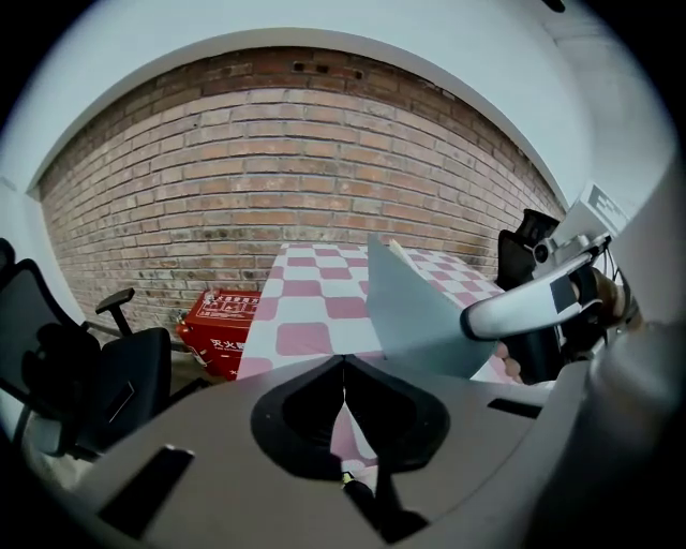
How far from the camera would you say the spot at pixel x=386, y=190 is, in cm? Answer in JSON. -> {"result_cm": 54.2}
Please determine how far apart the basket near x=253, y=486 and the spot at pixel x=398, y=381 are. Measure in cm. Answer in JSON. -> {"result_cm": null}
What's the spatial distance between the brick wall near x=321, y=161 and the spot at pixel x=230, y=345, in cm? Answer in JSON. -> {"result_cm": 75.1}
